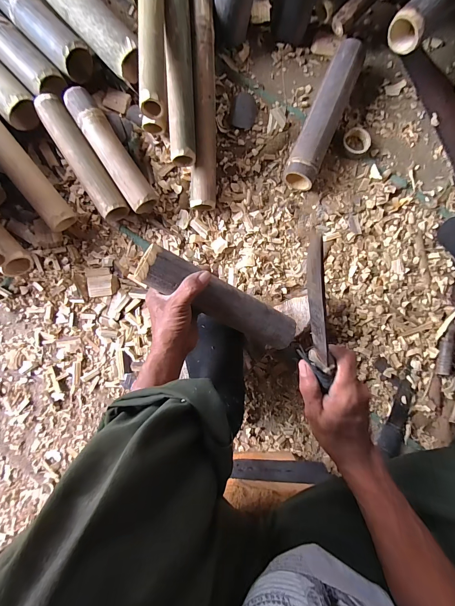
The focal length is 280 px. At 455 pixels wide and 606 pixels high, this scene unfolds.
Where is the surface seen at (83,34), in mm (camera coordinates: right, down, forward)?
(-257, -479, 506)

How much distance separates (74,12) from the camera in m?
0.496

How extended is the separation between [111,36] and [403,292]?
2.291ft

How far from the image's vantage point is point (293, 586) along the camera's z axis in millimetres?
229

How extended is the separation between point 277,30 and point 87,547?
2.589 feet

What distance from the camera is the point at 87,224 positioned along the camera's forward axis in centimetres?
57.7

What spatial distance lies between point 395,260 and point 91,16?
2.291 feet

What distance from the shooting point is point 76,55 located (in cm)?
51.7

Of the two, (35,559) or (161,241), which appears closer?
(35,559)

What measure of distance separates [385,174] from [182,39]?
444 mm

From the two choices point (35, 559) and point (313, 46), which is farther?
point (313, 46)

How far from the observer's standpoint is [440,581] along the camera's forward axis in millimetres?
281

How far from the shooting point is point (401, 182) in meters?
0.557

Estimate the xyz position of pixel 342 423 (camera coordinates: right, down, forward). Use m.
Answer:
(0.131, 0.137, 0.322)

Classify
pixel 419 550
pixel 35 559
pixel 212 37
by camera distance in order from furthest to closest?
pixel 212 37, pixel 419 550, pixel 35 559

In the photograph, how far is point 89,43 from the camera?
513 mm

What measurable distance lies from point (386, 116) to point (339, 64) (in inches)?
5.49

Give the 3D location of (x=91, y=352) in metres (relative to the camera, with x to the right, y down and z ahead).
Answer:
(-0.276, 0.101, 0.575)

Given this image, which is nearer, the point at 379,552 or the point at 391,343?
the point at 379,552

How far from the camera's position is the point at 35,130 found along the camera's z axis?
566 millimetres

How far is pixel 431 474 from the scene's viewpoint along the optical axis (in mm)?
392

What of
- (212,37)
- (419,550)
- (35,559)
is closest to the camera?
(35,559)

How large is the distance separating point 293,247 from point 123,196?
34.3cm
